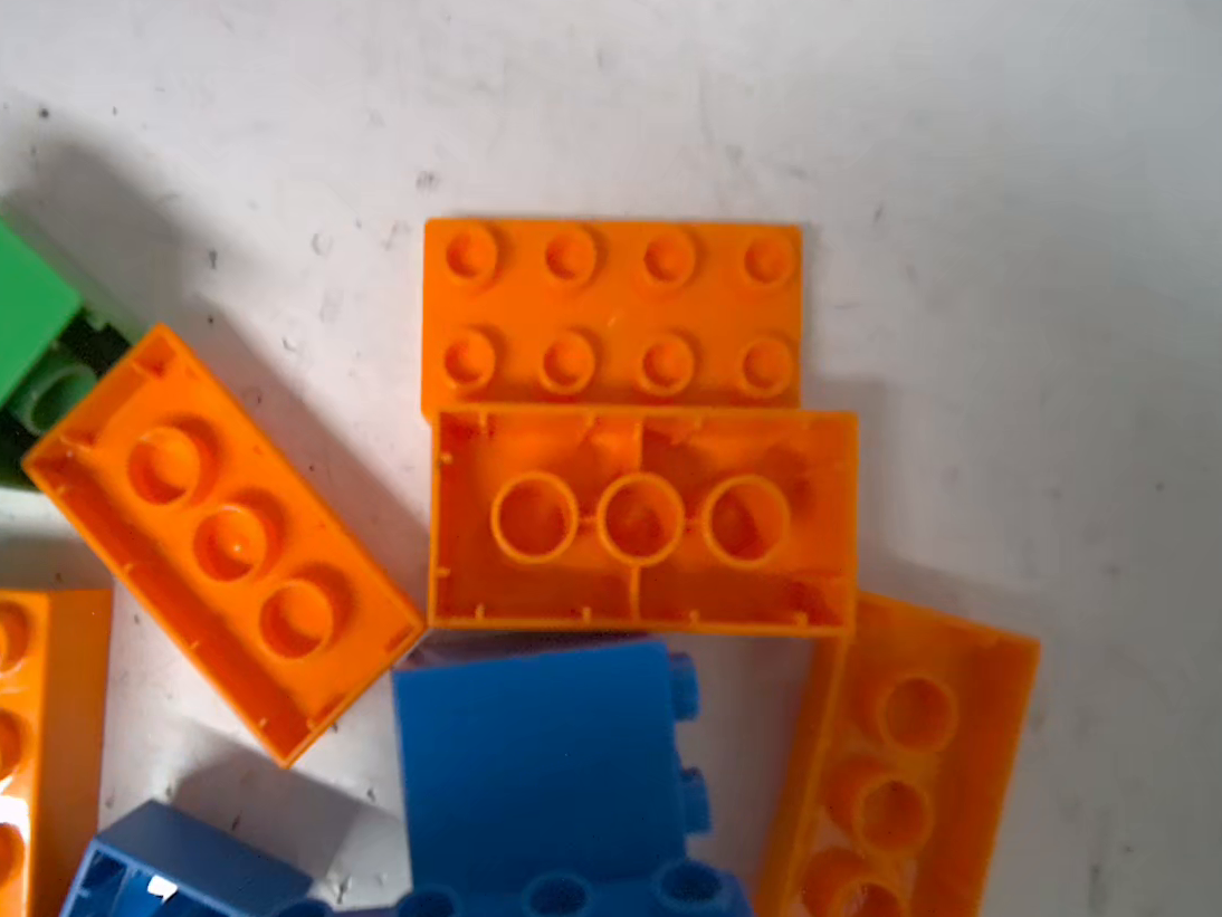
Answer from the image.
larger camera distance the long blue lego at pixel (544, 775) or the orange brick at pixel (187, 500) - The orange brick
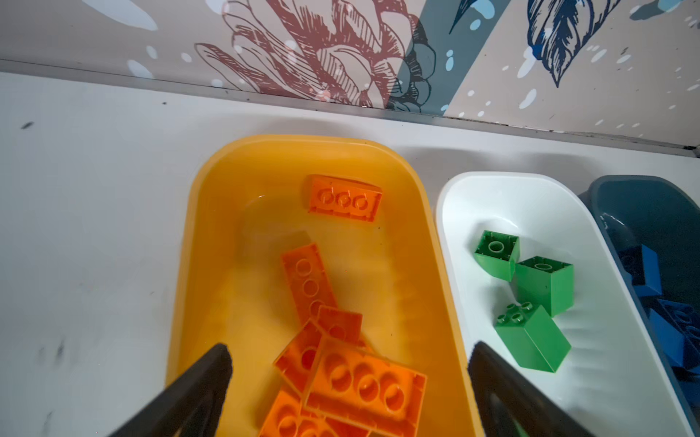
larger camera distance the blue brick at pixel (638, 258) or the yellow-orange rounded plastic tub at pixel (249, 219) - The blue brick
